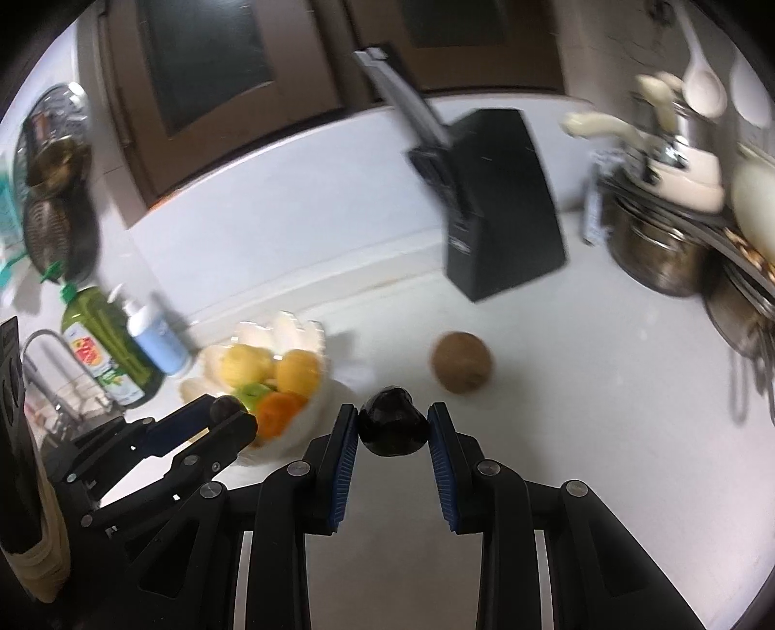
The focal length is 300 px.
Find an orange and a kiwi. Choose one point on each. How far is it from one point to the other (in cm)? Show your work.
Orange: at (275, 410), depth ≈ 24.2 cm
Kiwi: at (461, 359), depth ≈ 25.4 cm
Gap across the image ≈ 16.8 cm
Depth gap = 25.4 - 24.2 = 1.2 cm
Straight-line distance = √(gap across the image² + depth gap²) = √(16.8² + 1.2²) = 16.8 cm
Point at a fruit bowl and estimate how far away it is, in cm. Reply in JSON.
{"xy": [286, 333], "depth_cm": 34.2}
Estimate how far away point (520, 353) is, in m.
0.299
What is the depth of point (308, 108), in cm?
29.2
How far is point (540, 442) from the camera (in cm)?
22.3
